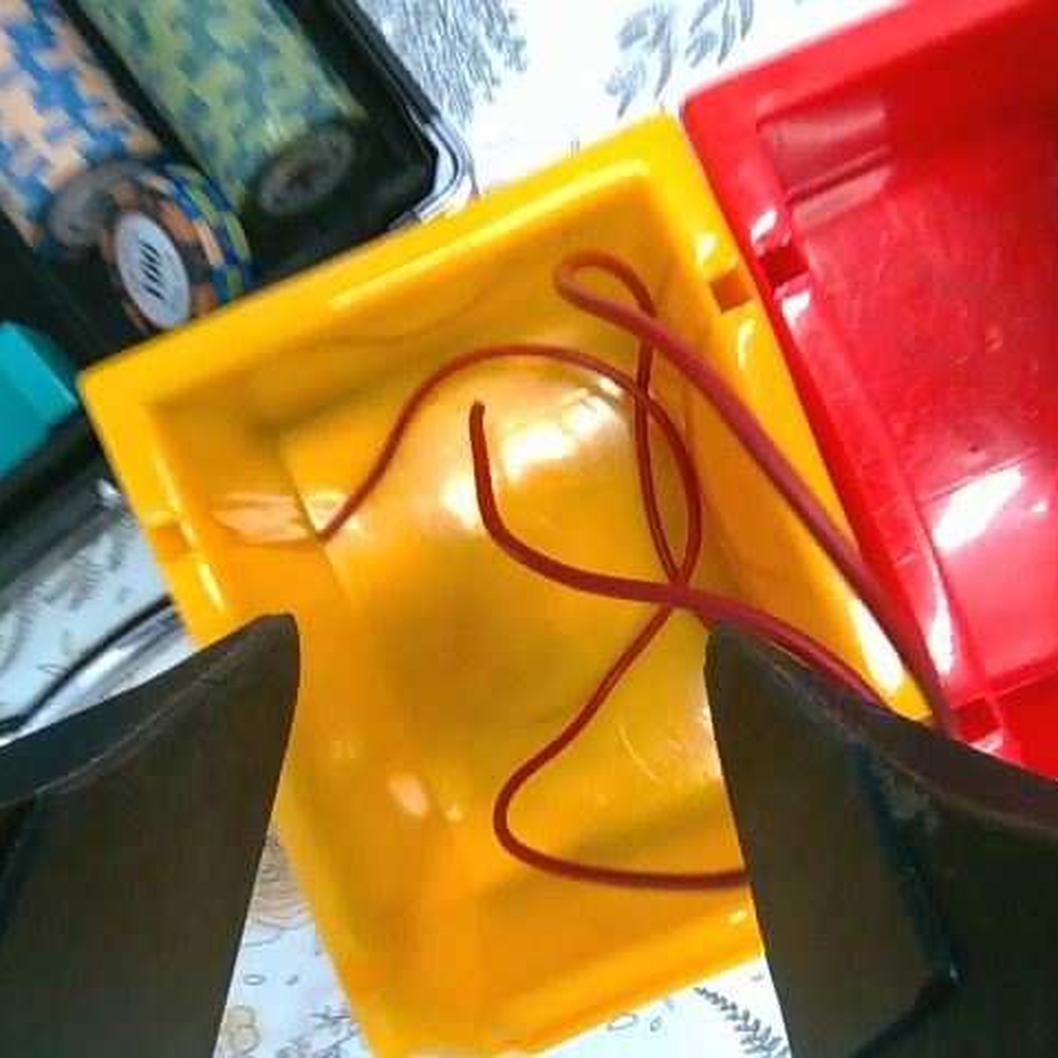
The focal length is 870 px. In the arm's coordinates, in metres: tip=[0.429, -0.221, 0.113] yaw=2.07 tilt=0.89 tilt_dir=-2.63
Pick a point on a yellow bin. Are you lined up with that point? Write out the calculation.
Yellow bin: pixel (446, 666)
Spot straight below the gripper: (508, 607)
Error right in the picture ≈ -0.017 m
Error up in the picture ≈ -0.016 m
Picture right, in the arm's axes = (cos(yaw), sin(yaw)) = (cos(2.07), sin(2.07)) = (-0.479, 0.878)
Picture up, in the arm's axes = (-sin(yaw), cos(yaw)) = (-0.878, -0.479)
Move = error right · picture right + error up · picture up = -0.017 · (-0.479, 0.878) + (-0.016) · (-0.878, -0.479) = (0.022, -0.007) m
Target = tip + move = (0.429, -0.221) + (0.022, -0.007) = (0.451, -0.228) m
Length of the move = √(0.022² + (-0.007)²) = 0.023 m
Lined up (within 0.02 m)? 0.023 ≥ 0.02, so no
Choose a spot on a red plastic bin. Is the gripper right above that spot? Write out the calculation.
Red plastic bin: pixel (975, 192)
Spot straight below the gripper: (508, 607)
Error right in the picture ≈ 0.122 m
Error up in the picture ≈ 0.111 m
Picture right, in the arm's axes = (cos(yaw), sin(yaw)) = (cos(2.07), sin(2.07)) = (-0.479, 0.878)
Picture up, in the arm's axes = (-sin(yaw), cos(yaw)) = (-0.878, -0.479)
Move = error right · picture right + error up · picture up = 0.122 · (-0.479, 0.878) + 0.111 · (-0.878, -0.479) = (-0.156, 0.054) m
Target = tip + move = (0.429, -0.221) + (-0.156, 0.054) = (0.273, -0.167) m
Length of the move = √((-0.156)² + 0.054²) = 0.165 m
Lined up (within 0.02 m)? 0.165 ≥ 0.02, so no
